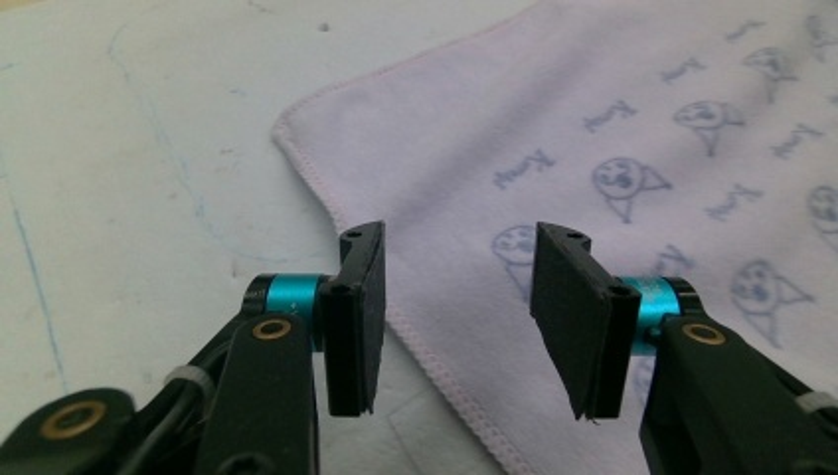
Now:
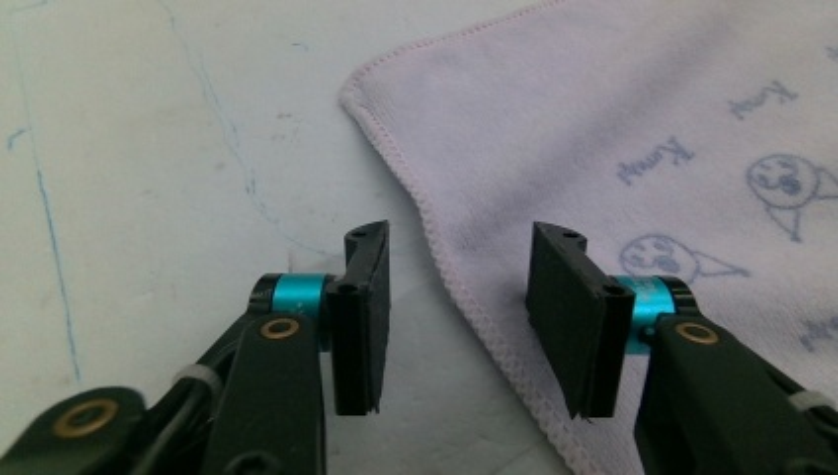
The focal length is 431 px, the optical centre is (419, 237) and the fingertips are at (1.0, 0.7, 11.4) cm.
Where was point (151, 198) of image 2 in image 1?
[115, 226]
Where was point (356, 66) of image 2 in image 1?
[285, 107]
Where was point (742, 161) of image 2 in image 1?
[590, 164]
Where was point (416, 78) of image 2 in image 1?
[334, 114]
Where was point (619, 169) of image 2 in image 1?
[495, 177]
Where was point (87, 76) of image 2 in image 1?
[53, 127]
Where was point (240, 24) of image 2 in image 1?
[185, 76]
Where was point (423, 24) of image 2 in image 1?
[341, 69]
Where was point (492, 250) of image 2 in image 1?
[393, 247]
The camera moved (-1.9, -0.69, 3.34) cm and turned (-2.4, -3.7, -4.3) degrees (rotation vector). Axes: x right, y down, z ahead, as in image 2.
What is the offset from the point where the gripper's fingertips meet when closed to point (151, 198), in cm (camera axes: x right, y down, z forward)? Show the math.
In image 1: (115, 226)
Lens distortion: small, but the parallax is too slight for a reliable depth
Depth by eye: about 12.3 cm
Right of the camera = (x - centre x) * depth / focal length = (151 - 419) * 12.3 / 431 = -7.6 cm
Down from the camera = (y - centre y) * depth / focal length = (198 - 237) * 12.3 / 431 = -1.1 cm
From the fingertips = (right, down, depth) - fingertips = (-7.6, -1.1, 12.3) - (1.0, 0.7, 11.4) = (-8.6, -1.8, 0.9) cm
Is that point where the fingertips would close? no
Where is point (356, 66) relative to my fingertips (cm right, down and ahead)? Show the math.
In image 1: (285, 107)
Lens distortion: small
With the camera's turn undone = (285, 107) rotated by (2.4, 3.7, 4.3) degrees = (324, 81)
Shift in x = 324 - 356 = -32 px
Pixels from centre = 324 - 419 = -95 px
Depth = (focal length * move right - pixels from centre * move ahead) / shift = (431 * (-1.9) - (-95) * 3.34) / (-32) = (-818.9 - (-317.3)) / (-32) = -501.6 / (-32) = 15.7 cm
Right of the camera = (x - centre x) * depth / focal length = (356 - 419) * 15.7 / 431 = -2.3 cm
Down from the camera = (y - centre y) * depth / focal length = (66 - 237) * 15.7 / 431 = -6.2 cm
From the fingertips = (right, down, depth) - fingertips = (-2.3, -6.2, 15.7) - (1.0, 0.7, 11.4) = (-3.3, -6.9, 4.3) cm
Is that point where the fingertips would close? no
